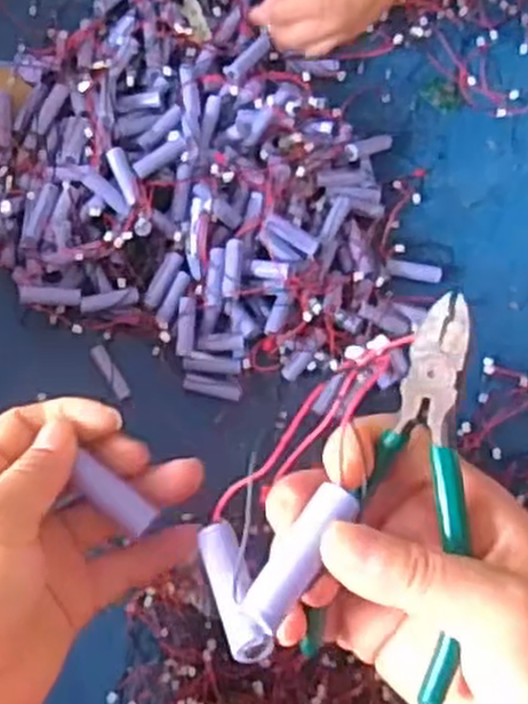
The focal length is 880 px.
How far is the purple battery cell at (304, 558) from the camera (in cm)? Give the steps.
Endpoints: (340, 487), (254, 622)
Actual size ~ 5.0 cm
Size in the image = sqrt((340 - 254)**2 + (622 - 487)**2) = 160 px
Distance = focal length * actual size / size in the image = 880 * 5.0 / 160 = 27.5 cm
